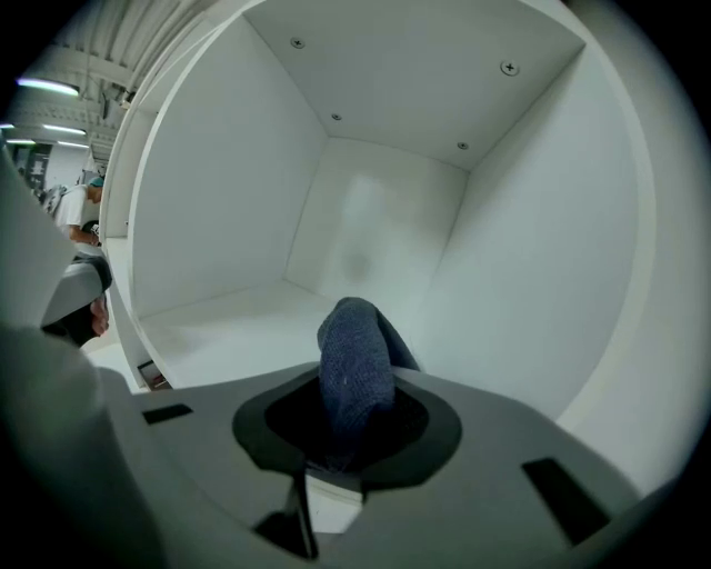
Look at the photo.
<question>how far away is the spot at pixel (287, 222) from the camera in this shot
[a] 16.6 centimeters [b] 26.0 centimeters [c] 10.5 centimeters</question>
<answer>b</answer>
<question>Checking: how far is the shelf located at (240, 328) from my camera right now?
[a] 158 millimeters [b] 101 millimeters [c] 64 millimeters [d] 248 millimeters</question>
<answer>a</answer>
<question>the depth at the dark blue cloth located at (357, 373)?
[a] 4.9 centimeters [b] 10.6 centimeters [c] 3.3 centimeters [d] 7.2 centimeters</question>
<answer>d</answer>
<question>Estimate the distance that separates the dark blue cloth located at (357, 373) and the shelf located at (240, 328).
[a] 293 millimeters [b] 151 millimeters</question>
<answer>b</answer>
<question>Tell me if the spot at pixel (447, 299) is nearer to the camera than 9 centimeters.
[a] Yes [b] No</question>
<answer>b</answer>
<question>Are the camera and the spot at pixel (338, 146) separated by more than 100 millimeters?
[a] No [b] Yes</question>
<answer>b</answer>
